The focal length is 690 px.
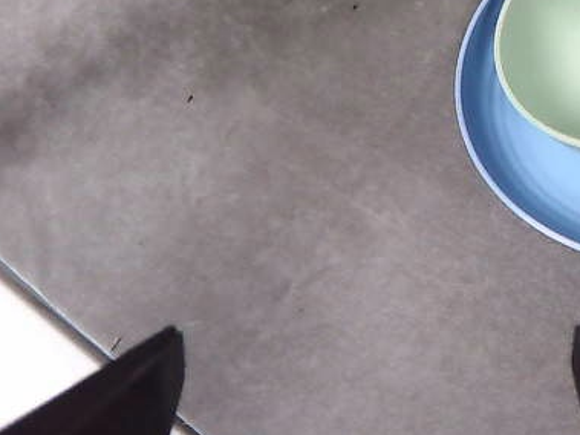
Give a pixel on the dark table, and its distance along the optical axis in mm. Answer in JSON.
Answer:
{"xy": [260, 201], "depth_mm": 403}

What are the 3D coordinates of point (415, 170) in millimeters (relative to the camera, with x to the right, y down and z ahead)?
(68, -25, 369)

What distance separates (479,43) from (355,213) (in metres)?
0.114

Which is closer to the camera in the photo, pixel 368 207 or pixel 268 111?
pixel 368 207

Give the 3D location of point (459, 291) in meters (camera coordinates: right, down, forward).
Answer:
(0.084, 0.037, 0.338)

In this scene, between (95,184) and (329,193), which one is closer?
(329,193)

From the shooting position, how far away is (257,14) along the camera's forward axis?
452mm

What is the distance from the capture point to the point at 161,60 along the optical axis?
18.60 inches

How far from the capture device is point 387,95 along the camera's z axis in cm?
39.1

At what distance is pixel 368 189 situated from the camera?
0.377 metres

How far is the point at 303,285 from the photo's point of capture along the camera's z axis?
0.374 m

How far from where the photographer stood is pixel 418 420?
1.070ft

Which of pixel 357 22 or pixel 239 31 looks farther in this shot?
pixel 239 31

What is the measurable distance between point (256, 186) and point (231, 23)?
4.79 inches

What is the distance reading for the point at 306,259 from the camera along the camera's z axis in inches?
14.90

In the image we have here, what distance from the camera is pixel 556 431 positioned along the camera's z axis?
0.299 m

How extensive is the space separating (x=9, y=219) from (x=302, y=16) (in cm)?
23.1

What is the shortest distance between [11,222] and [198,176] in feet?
0.446
